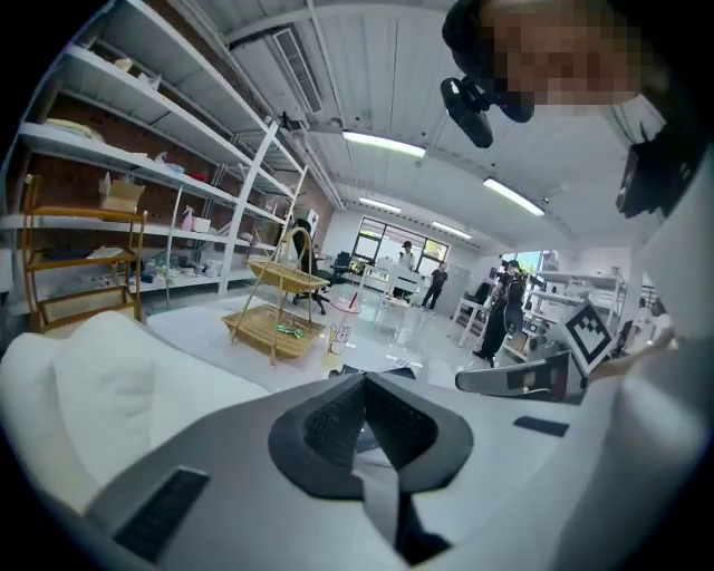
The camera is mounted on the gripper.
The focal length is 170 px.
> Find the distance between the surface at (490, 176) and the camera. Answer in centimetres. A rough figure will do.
The distance from the camera to the surface at (490, 176) comes out to 173cm.
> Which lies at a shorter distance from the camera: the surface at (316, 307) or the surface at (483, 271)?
Of the surface at (316, 307) and the surface at (483, 271), the one in front from the camera's view is the surface at (316, 307).
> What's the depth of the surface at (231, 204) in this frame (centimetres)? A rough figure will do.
The distance from the camera to the surface at (231, 204) comes out to 159cm.
